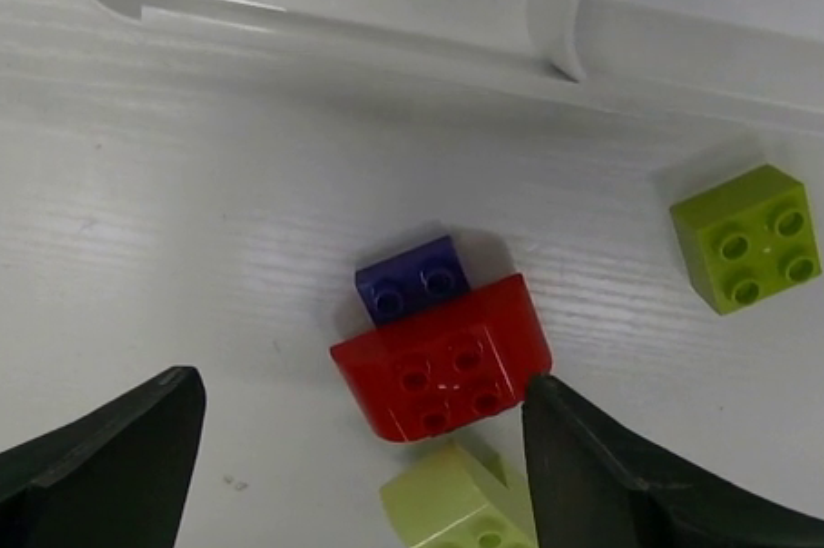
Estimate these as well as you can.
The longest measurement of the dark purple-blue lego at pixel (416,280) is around 3.1 cm.
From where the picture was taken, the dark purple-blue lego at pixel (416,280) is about 21.3 cm away.
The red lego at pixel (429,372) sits 20.4 cm from the camera.
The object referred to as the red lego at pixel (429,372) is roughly 5.9 cm long.
